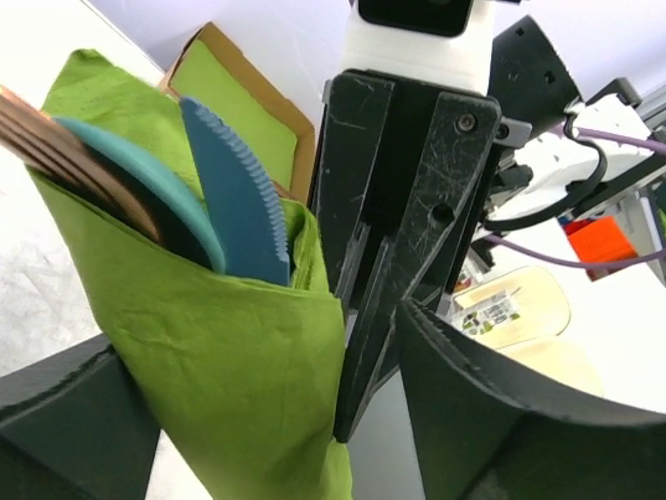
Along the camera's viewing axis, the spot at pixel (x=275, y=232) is 8.7 centimetres out.
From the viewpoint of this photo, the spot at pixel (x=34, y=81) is 42.0 centimetres away.
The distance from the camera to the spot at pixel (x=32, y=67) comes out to 42.7 centimetres.
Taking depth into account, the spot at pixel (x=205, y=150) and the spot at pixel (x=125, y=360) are 4.8 centimetres apart.
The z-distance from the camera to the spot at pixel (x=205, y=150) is 7.8 centimetres.
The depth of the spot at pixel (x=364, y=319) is 15.9 centimetres.
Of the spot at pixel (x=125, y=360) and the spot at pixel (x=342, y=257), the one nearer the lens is the spot at pixel (x=125, y=360).
